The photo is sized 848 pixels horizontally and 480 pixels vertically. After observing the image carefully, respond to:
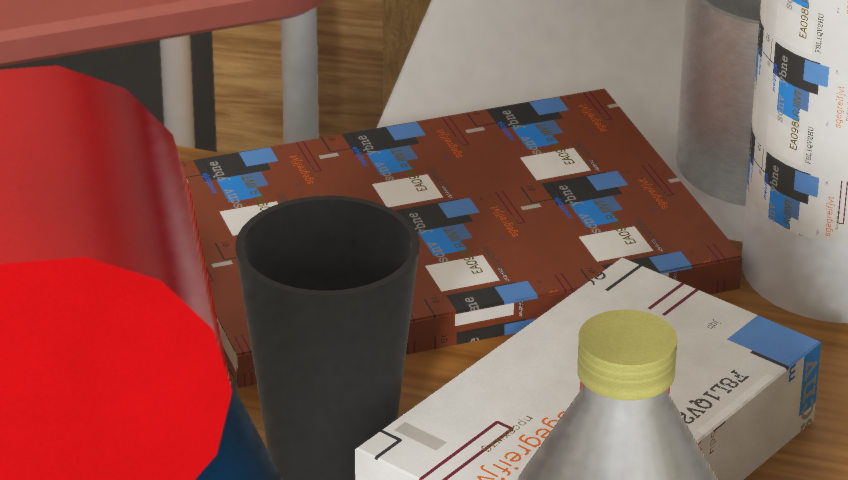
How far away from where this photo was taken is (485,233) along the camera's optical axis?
1.27m

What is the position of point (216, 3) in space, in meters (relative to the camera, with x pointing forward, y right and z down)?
(2.184, -0.157, -0.179)

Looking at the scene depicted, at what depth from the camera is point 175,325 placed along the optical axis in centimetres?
55.1

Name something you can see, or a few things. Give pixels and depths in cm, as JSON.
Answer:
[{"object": "book", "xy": [477, 213], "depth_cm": 128.1}]

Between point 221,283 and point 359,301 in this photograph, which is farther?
point 221,283

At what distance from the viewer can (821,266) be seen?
4.025 ft

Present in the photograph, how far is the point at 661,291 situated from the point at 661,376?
0.32 m

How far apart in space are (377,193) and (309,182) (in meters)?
0.03

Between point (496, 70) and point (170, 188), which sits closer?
point (170, 188)

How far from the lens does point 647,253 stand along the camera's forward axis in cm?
125.4

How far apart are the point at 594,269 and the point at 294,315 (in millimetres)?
204

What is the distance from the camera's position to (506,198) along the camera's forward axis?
1292mm

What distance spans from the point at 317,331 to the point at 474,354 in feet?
0.49

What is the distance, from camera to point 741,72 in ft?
4.22

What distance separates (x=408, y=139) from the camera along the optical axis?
52.57 inches

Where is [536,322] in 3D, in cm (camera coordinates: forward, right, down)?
(116.7, 4.6, 3.3)

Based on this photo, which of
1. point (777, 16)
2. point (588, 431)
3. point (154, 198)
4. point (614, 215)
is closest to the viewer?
point (154, 198)

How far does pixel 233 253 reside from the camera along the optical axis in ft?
4.11
